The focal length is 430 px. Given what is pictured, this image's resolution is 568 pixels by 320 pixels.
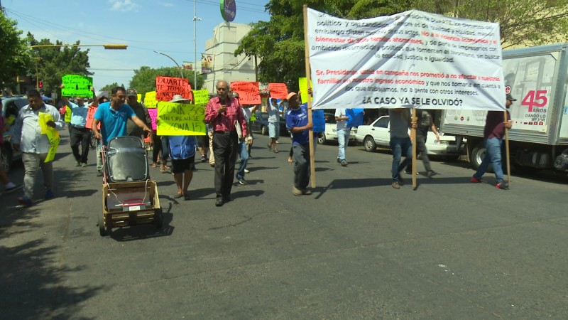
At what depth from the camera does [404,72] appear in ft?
24.5

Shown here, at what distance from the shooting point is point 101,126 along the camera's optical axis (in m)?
6.50

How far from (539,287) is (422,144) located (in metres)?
6.53

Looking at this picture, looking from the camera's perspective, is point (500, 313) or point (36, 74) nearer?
point (500, 313)

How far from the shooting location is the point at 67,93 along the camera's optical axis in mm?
13992

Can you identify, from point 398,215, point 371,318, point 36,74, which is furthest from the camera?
point 36,74

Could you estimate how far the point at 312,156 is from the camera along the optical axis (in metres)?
7.09

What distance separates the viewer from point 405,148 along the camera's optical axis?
8219mm

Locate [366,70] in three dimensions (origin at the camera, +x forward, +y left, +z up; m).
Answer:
(7.18, -1.37, 1.49)

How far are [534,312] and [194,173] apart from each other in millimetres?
7652

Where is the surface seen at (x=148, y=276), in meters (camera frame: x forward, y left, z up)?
(4.02, 1.26, -1.07)

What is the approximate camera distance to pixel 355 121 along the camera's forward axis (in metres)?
14.9

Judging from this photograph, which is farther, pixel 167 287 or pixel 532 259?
pixel 532 259

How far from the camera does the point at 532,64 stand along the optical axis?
33.1 feet

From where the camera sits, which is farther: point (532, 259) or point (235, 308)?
point (532, 259)

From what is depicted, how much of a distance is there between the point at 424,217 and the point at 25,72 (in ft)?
56.7

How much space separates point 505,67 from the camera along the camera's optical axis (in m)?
10.7

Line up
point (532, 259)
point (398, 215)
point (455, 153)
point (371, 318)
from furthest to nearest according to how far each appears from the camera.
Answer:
point (455, 153) > point (398, 215) > point (532, 259) > point (371, 318)

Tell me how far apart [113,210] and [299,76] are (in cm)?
2295

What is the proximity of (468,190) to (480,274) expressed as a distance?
4.40m

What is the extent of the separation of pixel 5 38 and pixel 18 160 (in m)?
4.42

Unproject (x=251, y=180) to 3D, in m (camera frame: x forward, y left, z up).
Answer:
(8.92, 0.66, -0.43)

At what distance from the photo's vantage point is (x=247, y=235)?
5195 mm
